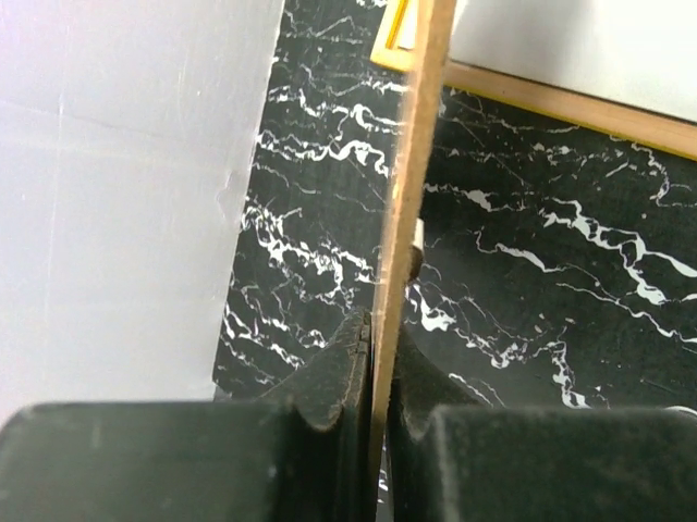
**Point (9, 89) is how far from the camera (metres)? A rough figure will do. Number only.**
0.48

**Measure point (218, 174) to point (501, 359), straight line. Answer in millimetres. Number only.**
440

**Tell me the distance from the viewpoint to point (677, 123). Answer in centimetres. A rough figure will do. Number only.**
31

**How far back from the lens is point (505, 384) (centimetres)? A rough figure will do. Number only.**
41

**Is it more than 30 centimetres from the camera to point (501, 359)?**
yes

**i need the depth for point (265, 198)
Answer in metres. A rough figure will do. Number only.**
0.65

